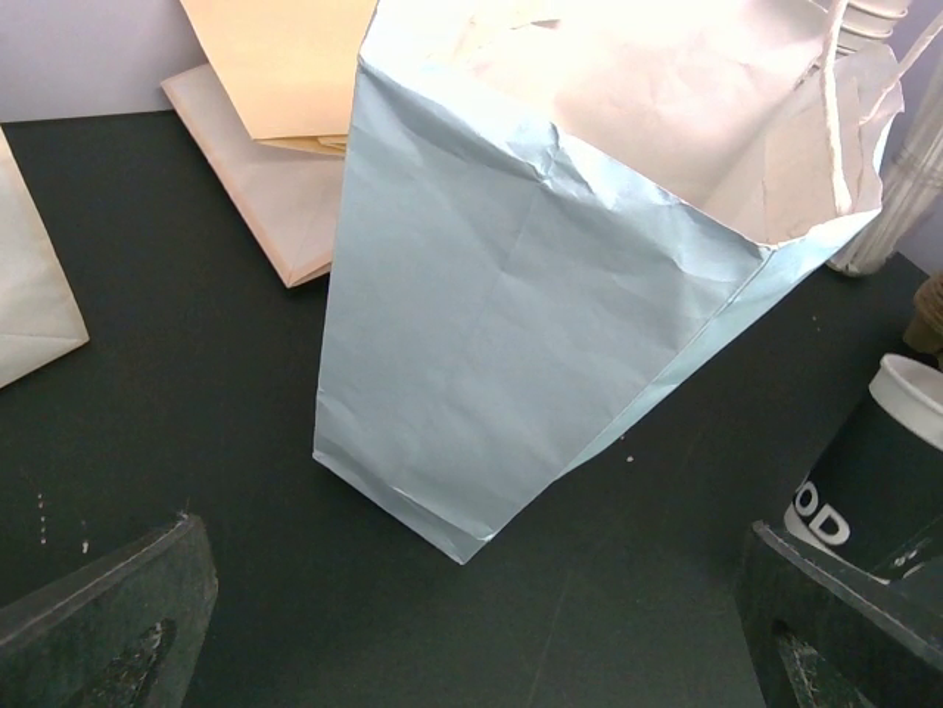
> Determine the lateral and vertical displacement of the end effector required to align it with the bag @ (x=532, y=283) in the gripper's own frame. Use cm. Positive means right and down.
1.5, -1.8
